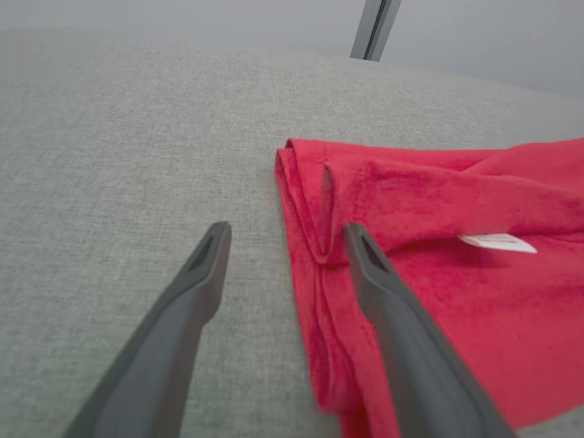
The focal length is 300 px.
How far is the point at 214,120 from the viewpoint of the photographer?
0.631ft

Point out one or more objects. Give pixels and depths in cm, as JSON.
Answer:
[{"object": "white label", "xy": [496, 242], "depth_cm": 12.7}]

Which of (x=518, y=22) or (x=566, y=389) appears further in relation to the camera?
(x=518, y=22)

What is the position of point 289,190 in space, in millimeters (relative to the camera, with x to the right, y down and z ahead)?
(-1, -14, 147)

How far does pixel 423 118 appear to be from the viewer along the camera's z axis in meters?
0.227

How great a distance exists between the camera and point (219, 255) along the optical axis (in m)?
0.090

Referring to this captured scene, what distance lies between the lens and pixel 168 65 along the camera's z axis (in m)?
0.242

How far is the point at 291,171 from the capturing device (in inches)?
5.97

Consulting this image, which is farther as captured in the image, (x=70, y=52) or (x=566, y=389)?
(x=70, y=52)

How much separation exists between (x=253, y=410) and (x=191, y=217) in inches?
3.27

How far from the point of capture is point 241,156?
0.561ft

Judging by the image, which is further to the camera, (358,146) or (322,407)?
(358,146)

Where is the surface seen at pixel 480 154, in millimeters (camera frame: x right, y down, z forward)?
(122, -42, 187)

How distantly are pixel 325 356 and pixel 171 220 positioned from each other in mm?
88

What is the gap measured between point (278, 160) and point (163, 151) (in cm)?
6.5

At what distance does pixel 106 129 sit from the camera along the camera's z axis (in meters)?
0.174

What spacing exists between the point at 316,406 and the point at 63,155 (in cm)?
17.1

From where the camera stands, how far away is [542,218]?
0.487ft
